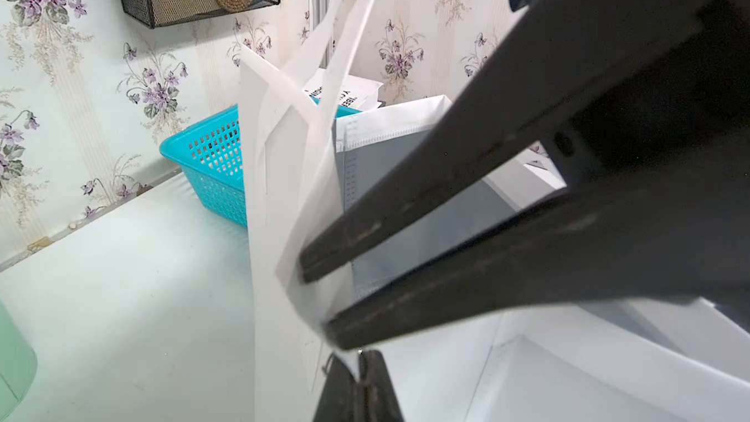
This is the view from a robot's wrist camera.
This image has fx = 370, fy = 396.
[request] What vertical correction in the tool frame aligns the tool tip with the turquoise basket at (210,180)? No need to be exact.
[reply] 16 cm down
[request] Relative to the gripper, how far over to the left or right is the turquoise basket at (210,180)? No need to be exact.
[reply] 20 cm to the left
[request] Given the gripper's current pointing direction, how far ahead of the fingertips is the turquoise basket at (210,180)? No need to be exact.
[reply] 36 cm
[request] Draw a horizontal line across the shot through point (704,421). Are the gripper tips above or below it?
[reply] above
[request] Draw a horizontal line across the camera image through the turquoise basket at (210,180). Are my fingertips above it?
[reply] no
